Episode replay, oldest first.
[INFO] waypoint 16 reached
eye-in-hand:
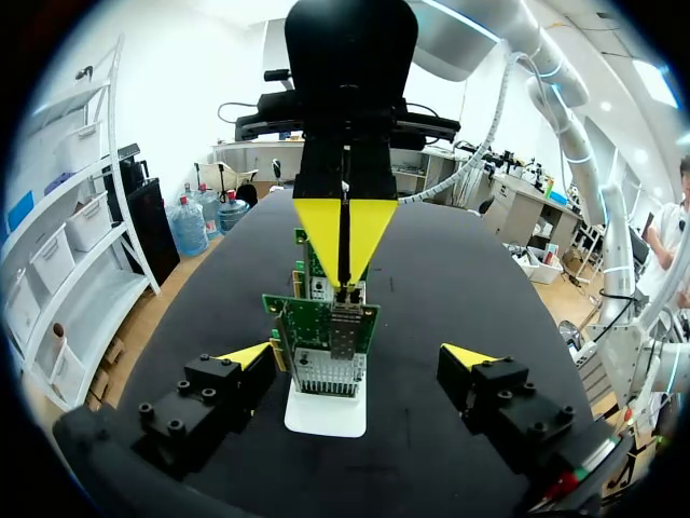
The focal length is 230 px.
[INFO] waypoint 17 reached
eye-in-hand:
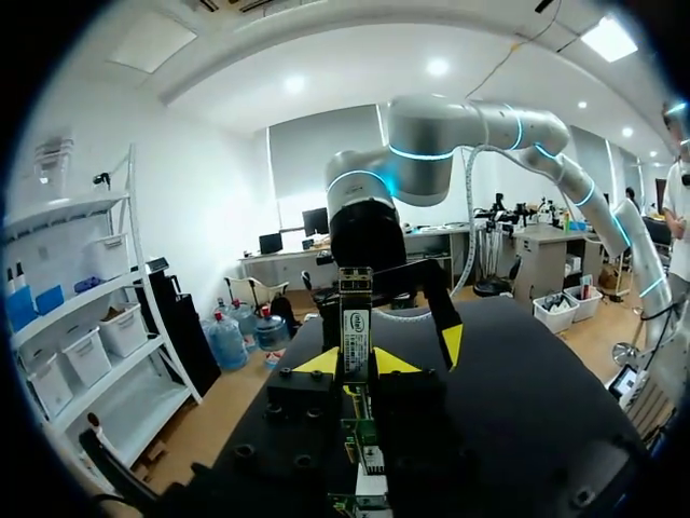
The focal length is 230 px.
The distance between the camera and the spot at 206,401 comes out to 1129 mm.
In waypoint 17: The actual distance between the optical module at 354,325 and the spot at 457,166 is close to 3144 mm.
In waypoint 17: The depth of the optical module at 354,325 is 102 mm.
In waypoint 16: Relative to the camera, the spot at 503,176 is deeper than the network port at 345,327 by 1616 mm.
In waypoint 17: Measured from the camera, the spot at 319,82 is 1822 mm away.
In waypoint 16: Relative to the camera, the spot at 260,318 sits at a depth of 282 mm.
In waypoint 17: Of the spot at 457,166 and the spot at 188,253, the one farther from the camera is the spot at 457,166.
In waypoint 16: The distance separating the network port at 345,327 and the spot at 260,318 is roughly 210 mm.
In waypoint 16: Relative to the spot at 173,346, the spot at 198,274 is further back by 117 mm.
